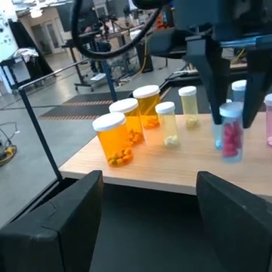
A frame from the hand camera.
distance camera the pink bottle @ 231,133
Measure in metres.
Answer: I'd say 0.259 metres.
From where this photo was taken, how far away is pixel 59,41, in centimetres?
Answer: Estimated at 373.2 centimetres.
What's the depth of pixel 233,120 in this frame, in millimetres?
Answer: It's about 249 millimetres away.
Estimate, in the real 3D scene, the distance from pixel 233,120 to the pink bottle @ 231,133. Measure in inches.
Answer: That's roughly 0.7 inches.
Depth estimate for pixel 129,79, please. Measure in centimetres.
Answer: Somewhere near 309.7 centimetres.
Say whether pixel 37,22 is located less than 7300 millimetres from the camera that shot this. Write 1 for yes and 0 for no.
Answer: 1
